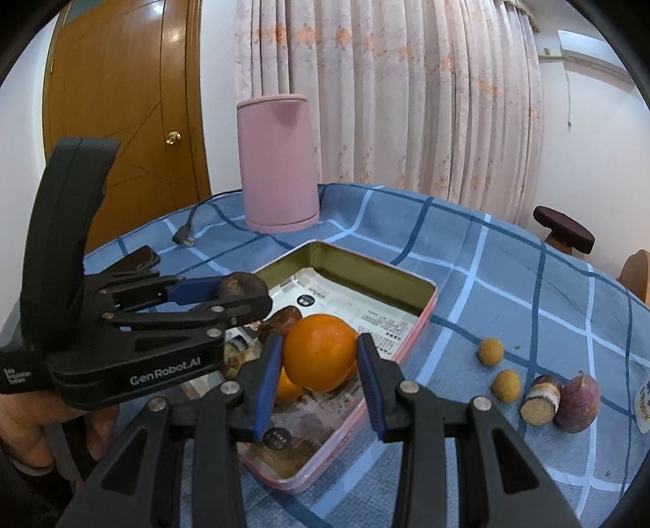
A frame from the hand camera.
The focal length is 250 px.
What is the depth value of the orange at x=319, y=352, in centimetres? The orange at x=319, y=352 sits about 10.5 cm away.
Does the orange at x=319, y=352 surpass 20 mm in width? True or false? true
